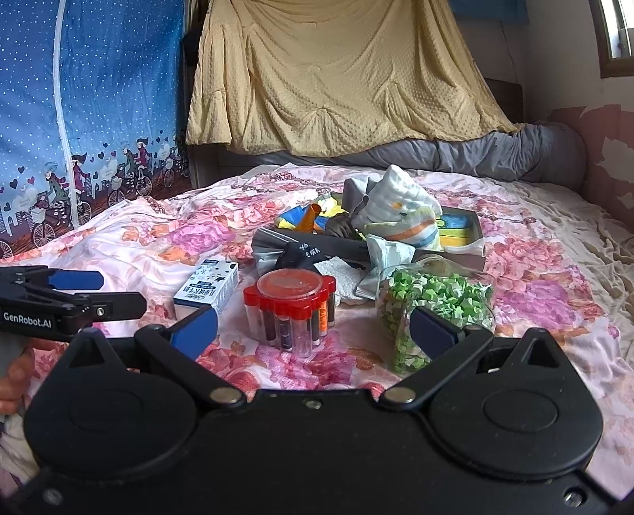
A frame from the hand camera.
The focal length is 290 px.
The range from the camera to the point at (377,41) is 132.0 centimeters.
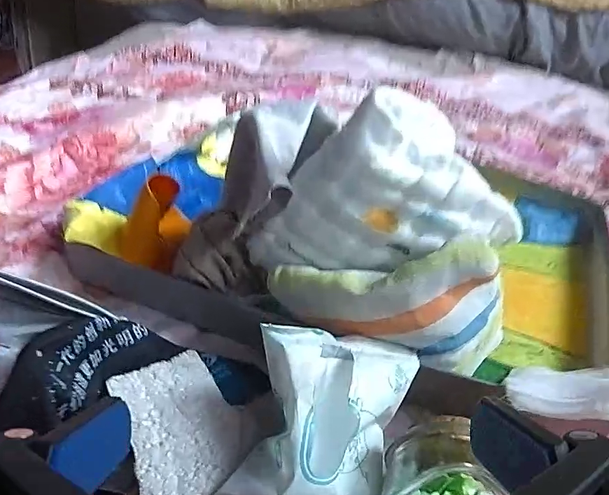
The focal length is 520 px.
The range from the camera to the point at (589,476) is 7.1 centimeters.
